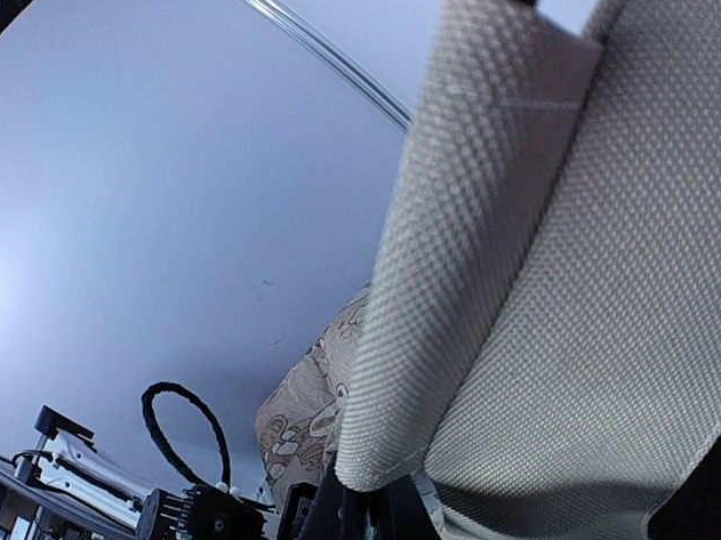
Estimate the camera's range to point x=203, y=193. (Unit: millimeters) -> From where the picture was taken, point x=203, y=193 is about 626mm away.
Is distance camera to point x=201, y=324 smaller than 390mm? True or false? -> false
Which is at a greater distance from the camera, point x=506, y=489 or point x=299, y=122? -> Of point x=506, y=489 and point x=299, y=122, the one with the larger depth is point x=299, y=122.
